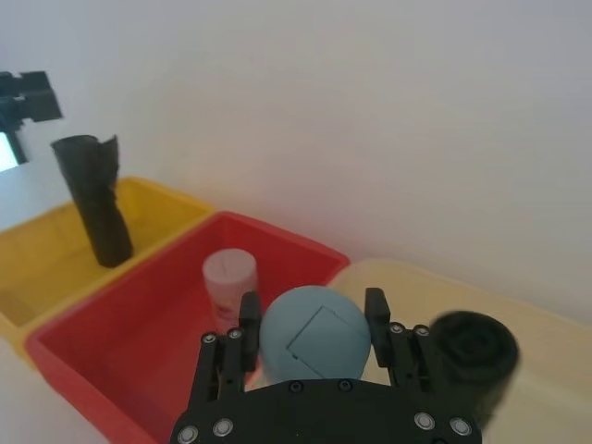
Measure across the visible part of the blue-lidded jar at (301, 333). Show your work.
Physical size ≈ 4.7 cm
Edge pixels: (259, 336), (369, 330)
Apparent size = sqrt((369 - 259)^2 + (336 - 330)^2) = 110 px
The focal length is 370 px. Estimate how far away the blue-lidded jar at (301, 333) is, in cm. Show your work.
Distance = focal length * physical size / apparent size = 370 * 4.7 / 110 = 15.8 cm
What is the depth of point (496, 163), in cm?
32.1
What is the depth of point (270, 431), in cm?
9.8
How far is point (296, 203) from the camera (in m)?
0.465
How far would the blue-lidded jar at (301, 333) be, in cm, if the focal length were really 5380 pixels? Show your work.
Distance = focal length * physical size / apparent size = 5380 * 4.7 / 110 = 229.9 cm
